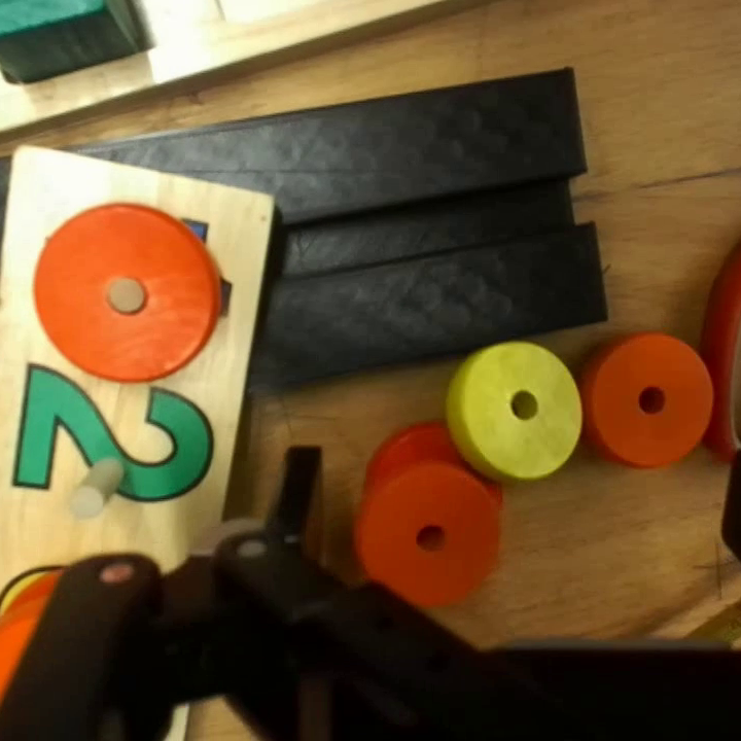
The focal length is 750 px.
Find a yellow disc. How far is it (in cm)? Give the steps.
Pixel: (513, 394)
Opposite edges: (514, 342), (514, 480)
Span in the image = 480 − 342 = 138 px
True span ≈ 3.5 cm
Depth = focal length × true span / span in the image = 750 × 3.5 / 138 = 19.0 cm
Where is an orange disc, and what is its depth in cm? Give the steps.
Pixel: (124, 258)
Opposite edges: (39, 258), (213, 328)
Span in the image = √((213 − 39)² + (328 − 258)²) = 188 px
True span ≈ 3.6 cm
Depth = focal length × true span / span in the image = 750 × 3.6 / 188 = 14.4 cm
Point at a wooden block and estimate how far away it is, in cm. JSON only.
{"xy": [65, 415], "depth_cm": 16.5}
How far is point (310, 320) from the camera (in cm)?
18.3
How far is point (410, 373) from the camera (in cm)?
20.1
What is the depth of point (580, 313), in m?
0.192
